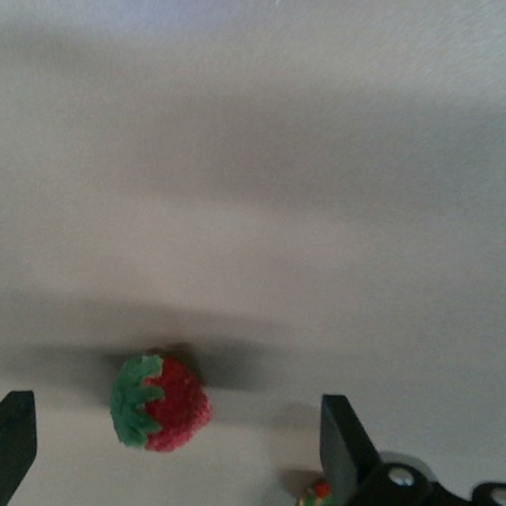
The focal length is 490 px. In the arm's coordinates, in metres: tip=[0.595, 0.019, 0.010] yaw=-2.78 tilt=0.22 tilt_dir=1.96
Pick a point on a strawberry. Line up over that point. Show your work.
Strawberry: at (160, 404)
Where the gripper would land: (183, 404)
Offset right in the picture ~ -0.007 m
Offset up in the picture ~ 0.006 m
Picture right, in the arm's axes = (cos(yaw), sin(yaw)) = (cos(-2.78), sin(-2.78)) = (-0.935, -0.354)
Picture up, in the arm's axes = (-sin(yaw), cos(yaw)) = (0.354, -0.935)
Move = offset right * picture right + offset up * picture up = -0.007 * (-0.935, -0.354) + 0.006 * (0.354, -0.935) = (0.009, -0.003) m
Target = tip + move = (0.595, 0.019) + (0.009, -0.003) = (0.604, 0.016) m
Length of the move = sqrt(0.009**2 + (-0.003)**2) = 0.009 m
Already lined up (within 0.02 m)? 0.009 < 0.02, so yes
